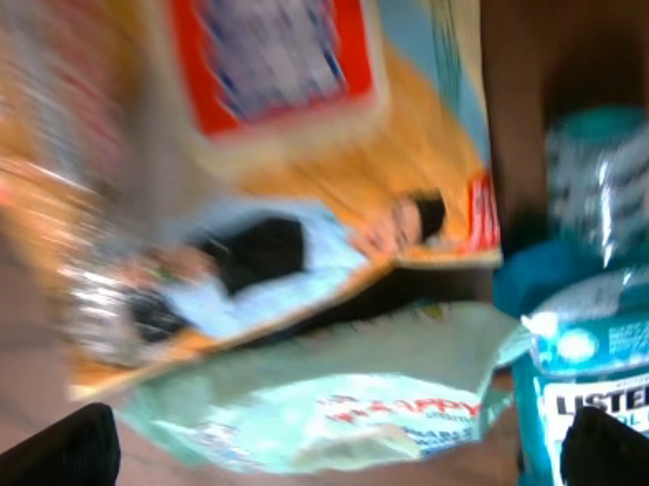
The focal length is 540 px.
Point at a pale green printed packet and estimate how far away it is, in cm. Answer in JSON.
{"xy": [369, 394], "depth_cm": 14.7}
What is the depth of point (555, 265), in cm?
16.0
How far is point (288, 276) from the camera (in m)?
0.125
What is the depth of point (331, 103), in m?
0.112
